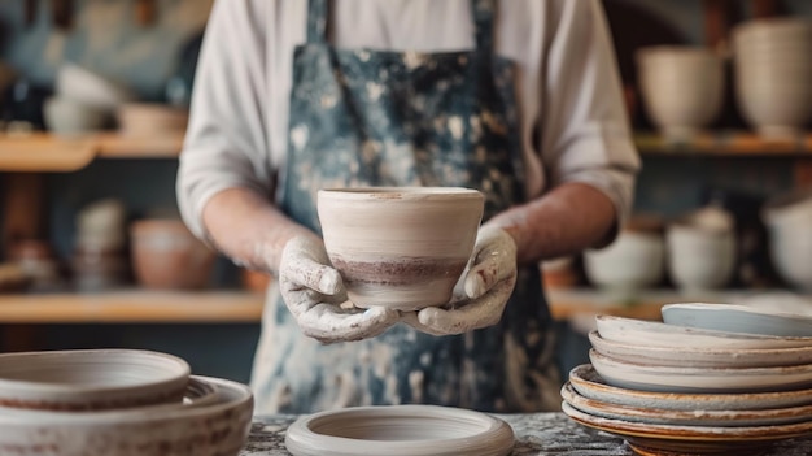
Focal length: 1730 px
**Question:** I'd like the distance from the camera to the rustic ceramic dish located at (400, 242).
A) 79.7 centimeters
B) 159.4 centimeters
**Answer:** B) 159.4 centimeters

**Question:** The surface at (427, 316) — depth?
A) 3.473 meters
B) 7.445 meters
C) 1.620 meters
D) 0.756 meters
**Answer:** C) 1.620 meters

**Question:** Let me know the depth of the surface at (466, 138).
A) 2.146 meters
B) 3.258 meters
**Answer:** A) 2.146 meters

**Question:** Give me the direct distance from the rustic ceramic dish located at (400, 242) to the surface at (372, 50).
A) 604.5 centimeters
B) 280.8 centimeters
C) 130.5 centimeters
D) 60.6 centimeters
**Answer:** D) 60.6 centimeters

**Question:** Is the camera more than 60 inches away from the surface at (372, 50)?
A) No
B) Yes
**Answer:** B) Yes

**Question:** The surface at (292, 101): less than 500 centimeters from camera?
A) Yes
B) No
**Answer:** A) Yes

